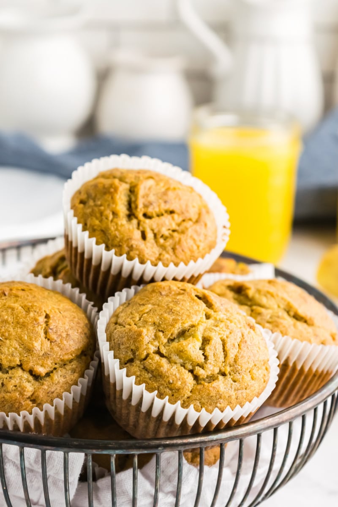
The muffin at (182, 360) — depth? Reply in plain English.
The depth of the muffin at (182, 360) is 14.8 inches.
Does the white ceramic pitcher at (145, 99) measure wider than 7 inches across? Answer yes or no.
No
Can I get the width of the clear glass jar at (249, 174)? Reply in plain English.
Measured across, the clear glass jar at (249, 174) comes to 2.4 inches.
Quick check: width of the muffin at (182, 360)? Reply in plain English.
The real-world width of the muffin at (182, 360) is close to 2.9 inches.
I need the width of the muffin in paper liner at (156, 409). Reply in plain English.
Edge to edge, the muffin in paper liner at (156, 409) spans 2.4 inches.
